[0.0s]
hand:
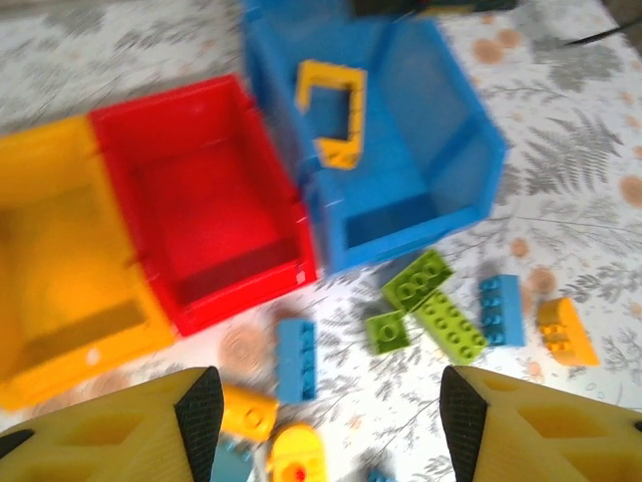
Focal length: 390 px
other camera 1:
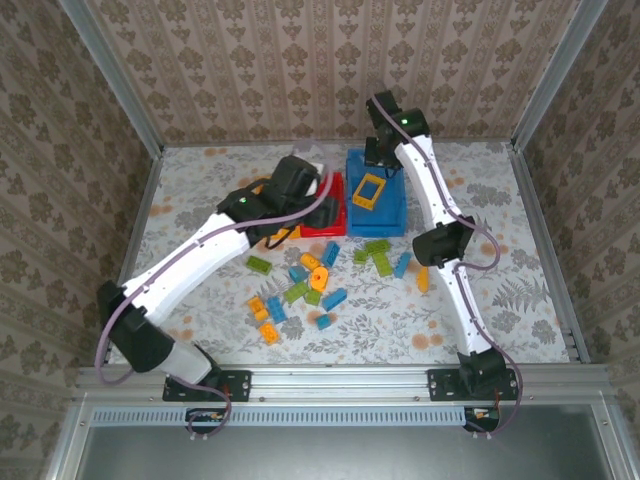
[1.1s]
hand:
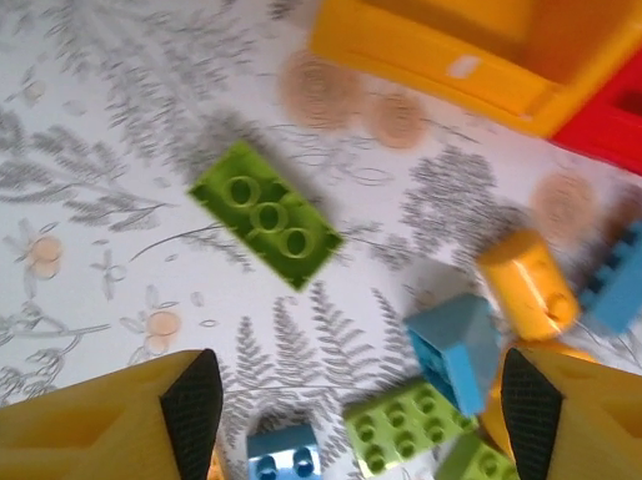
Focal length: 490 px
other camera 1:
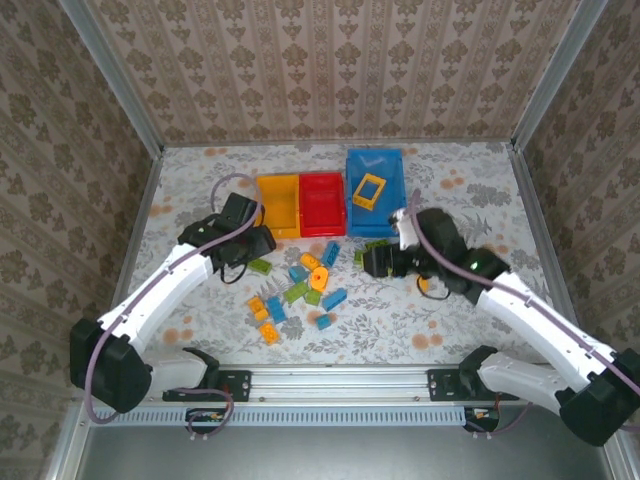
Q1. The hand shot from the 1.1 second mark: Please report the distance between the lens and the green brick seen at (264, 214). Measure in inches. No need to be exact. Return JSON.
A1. {"value_in": 8}

